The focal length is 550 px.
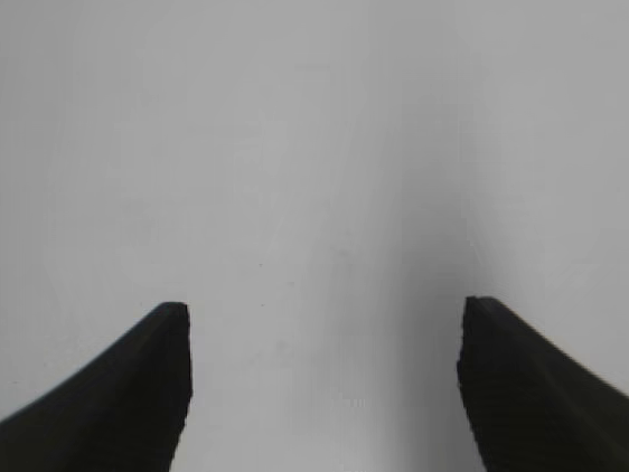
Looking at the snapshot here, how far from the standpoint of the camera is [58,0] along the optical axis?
490mm

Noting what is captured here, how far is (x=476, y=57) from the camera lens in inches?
16.26

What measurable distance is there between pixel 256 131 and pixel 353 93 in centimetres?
7.9

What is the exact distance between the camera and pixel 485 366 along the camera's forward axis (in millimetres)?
105

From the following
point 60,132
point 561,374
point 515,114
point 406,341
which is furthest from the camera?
point 60,132

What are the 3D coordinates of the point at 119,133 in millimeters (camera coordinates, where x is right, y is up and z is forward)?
(-152, 80, 434)

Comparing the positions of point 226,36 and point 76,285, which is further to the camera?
point 226,36

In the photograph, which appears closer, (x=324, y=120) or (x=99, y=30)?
(x=324, y=120)

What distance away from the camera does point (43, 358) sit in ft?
1.256

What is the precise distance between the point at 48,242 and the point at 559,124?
378mm

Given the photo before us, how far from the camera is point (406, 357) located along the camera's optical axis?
1.142ft

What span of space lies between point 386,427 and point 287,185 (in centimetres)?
17.8

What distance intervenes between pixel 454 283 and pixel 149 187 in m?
0.233

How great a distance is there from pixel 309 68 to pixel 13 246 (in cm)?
25.8

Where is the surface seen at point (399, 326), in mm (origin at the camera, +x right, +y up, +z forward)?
(55, -58, 355)

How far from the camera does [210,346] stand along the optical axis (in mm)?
369

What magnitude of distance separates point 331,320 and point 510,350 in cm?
27.3

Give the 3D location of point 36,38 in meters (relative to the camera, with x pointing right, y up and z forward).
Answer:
(-0.237, 0.169, 0.478)

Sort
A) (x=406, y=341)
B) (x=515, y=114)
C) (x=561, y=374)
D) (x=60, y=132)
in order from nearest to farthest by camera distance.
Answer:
(x=561, y=374), (x=406, y=341), (x=515, y=114), (x=60, y=132)

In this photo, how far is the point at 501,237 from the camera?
365mm

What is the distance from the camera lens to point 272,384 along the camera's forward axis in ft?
1.165

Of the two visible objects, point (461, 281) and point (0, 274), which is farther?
point (0, 274)

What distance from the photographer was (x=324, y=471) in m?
0.334
